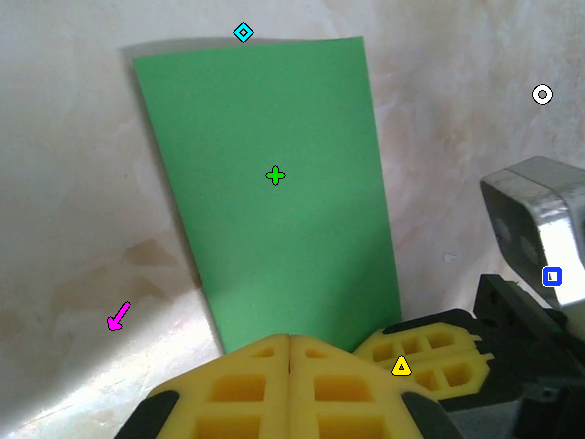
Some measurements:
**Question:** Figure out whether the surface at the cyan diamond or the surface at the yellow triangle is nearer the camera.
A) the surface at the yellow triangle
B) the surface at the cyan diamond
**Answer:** B

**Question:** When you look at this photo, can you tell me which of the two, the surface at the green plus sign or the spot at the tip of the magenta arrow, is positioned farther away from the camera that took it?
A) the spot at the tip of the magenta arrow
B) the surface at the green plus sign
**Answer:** B

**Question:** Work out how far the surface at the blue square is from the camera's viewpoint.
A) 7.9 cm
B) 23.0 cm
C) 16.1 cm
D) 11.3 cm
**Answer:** D

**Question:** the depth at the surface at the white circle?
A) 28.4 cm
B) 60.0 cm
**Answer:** A

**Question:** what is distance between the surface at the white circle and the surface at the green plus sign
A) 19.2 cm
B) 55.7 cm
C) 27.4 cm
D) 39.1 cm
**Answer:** C

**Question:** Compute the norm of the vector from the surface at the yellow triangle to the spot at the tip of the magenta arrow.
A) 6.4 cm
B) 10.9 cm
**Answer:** B

